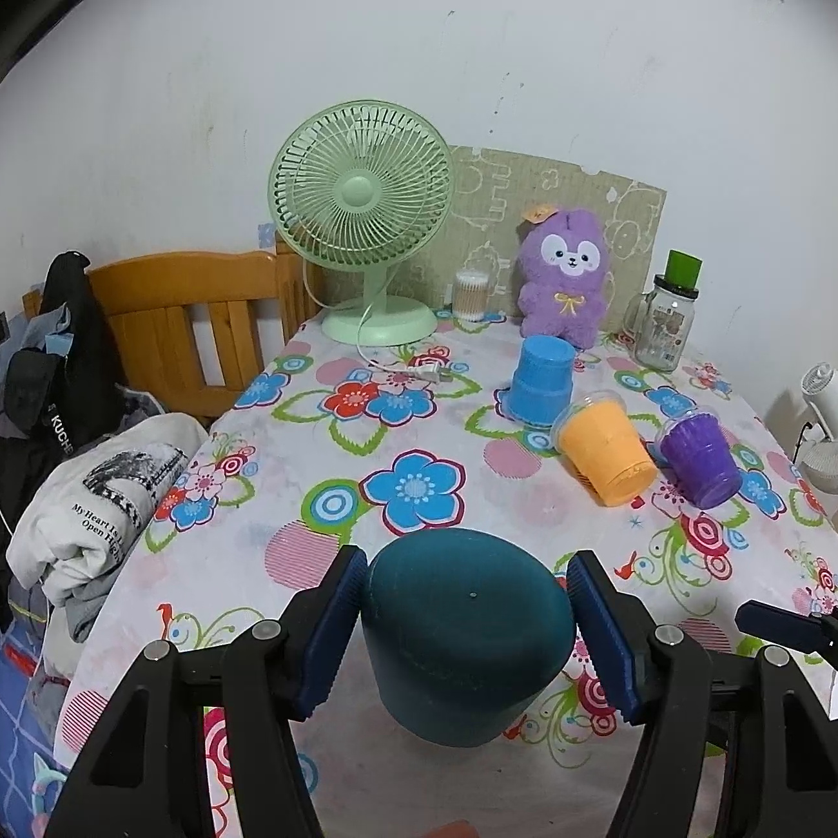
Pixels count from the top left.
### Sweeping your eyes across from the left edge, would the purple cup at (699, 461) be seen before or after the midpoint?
after

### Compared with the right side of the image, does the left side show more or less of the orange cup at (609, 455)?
less

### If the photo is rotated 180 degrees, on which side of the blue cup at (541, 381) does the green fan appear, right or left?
right

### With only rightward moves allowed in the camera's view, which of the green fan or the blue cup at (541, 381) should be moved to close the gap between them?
the green fan

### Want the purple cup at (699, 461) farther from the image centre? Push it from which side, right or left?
left

